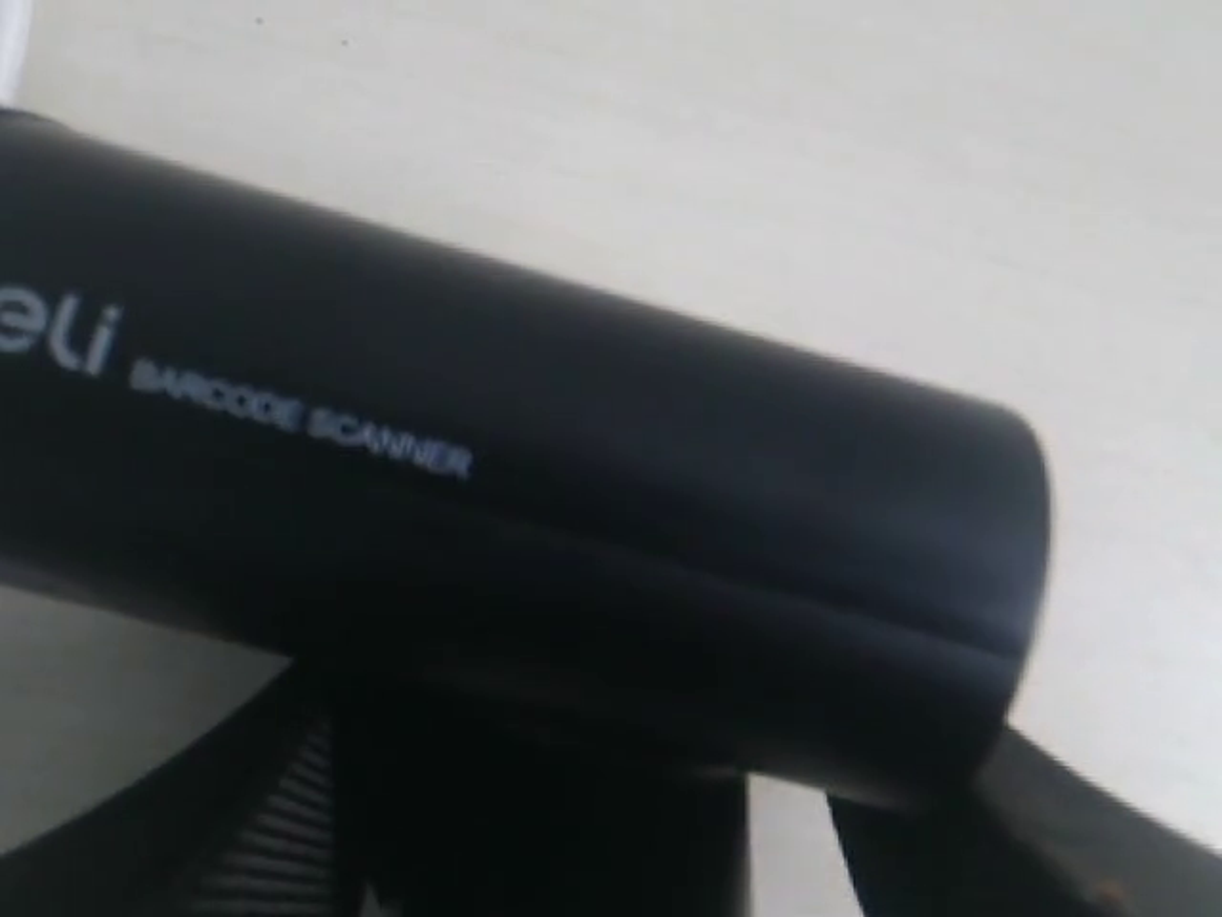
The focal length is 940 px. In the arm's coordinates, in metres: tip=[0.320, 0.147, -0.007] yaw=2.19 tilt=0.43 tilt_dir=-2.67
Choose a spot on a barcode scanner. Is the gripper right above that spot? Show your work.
Barcode scanner: at (518, 537)
Where the gripper would land: (608, 659)
Offset right in the image ~ -0.013 m
Offset up in the image ~ 0.021 m
Image right, in the arm's axes = (cos(yaw), sin(yaw)) = (cos(2.19), sin(2.19)) = (-0.580, 0.814)
Image up, in the arm's axes = (-sin(yaw), cos(yaw)) = (-0.814, -0.580)
Move = offset right * image right + offset up * image up = -0.013 * (-0.580, 0.814) + 0.021 * (-0.814, -0.580) = (-0.010, -0.023) m
Goal = tip + move = (0.320, 0.147) + (-0.010, -0.023) = (0.310, 0.124) m
Distance to move = sqrt((-0.010)**2 + (-0.023)**2) = 0.025 m
Lined up (within 0.02 m)? 0.025 >= 0.02, so no
